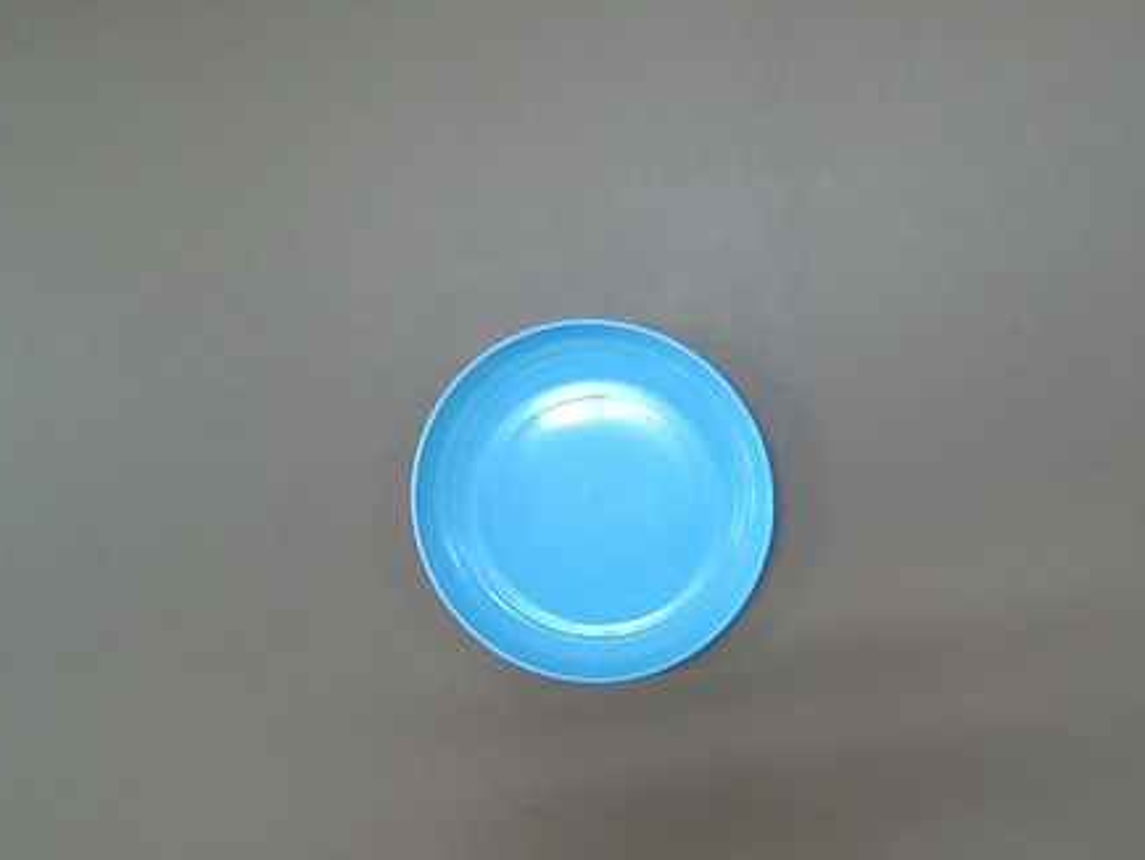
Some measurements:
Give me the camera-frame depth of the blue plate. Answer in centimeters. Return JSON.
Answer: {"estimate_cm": 57}
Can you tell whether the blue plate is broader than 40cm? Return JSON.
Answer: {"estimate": false}
